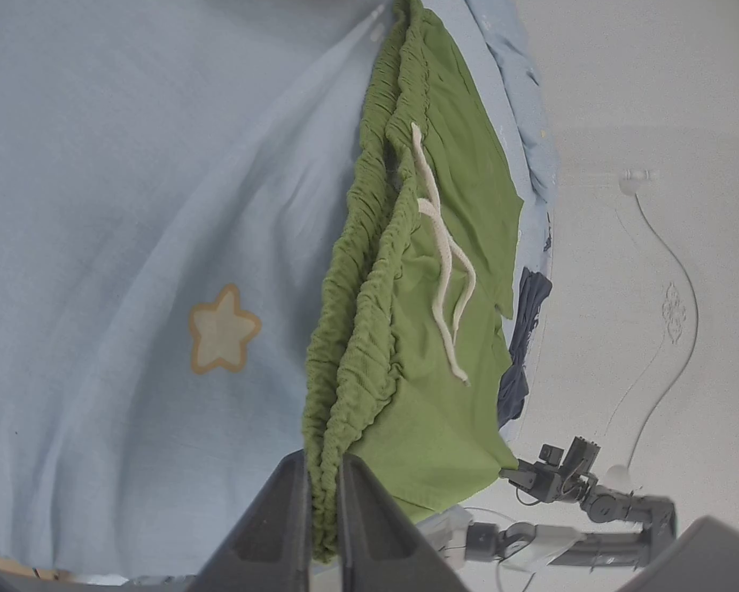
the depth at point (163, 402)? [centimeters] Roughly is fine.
8 centimetres
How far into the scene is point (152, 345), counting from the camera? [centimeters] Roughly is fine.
8 centimetres
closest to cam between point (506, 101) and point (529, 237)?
point (506, 101)
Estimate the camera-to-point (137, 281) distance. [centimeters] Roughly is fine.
8 centimetres
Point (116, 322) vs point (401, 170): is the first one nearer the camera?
yes
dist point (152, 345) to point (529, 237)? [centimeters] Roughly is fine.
88 centimetres
